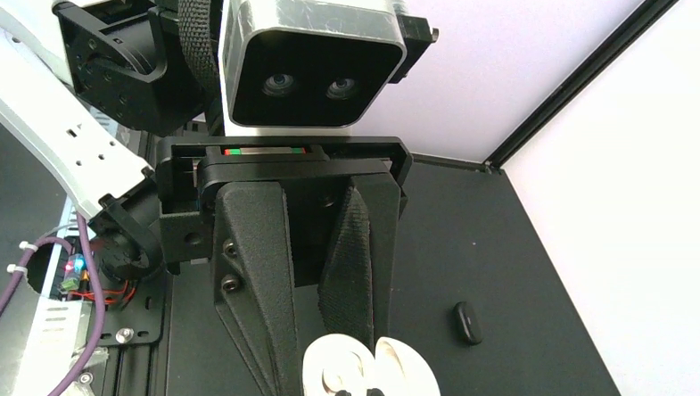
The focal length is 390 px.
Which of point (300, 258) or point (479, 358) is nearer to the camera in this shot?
point (300, 258)

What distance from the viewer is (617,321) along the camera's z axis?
2.246 ft

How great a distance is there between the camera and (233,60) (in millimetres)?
93

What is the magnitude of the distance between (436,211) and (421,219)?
0.153 ft

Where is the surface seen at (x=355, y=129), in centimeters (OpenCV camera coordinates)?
(1.1, -14.3, 80.6)

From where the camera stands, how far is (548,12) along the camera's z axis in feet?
2.131

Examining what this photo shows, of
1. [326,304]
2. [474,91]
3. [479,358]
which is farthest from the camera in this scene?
[474,91]

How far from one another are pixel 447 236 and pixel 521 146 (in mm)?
353

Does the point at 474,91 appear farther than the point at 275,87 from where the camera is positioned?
Yes

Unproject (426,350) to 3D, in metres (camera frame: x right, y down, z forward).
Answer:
(0.111, 0.220, 0.560)

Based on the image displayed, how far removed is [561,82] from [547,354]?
534 millimetres

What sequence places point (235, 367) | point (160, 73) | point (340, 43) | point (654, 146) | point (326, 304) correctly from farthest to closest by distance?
1. point (654, 146)
2. point (235, 367)
3. point (160, 73)
4. point (326, 304)
5. point (340, 43)

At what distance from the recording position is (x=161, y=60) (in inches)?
7.67

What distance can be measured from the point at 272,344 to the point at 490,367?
56.9 cm

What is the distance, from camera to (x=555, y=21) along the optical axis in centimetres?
66.8

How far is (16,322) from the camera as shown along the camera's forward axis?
1.271 feet

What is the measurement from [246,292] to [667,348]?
2.485 ft

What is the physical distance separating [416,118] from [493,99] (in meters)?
0.164

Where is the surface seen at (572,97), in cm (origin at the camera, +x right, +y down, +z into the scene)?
(46.0, -20.8, 79.3)

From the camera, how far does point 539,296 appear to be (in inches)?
28.25

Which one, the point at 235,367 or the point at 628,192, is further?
the point at 628,192

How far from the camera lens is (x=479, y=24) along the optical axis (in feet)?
2.125

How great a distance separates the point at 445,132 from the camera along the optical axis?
0.867 meters
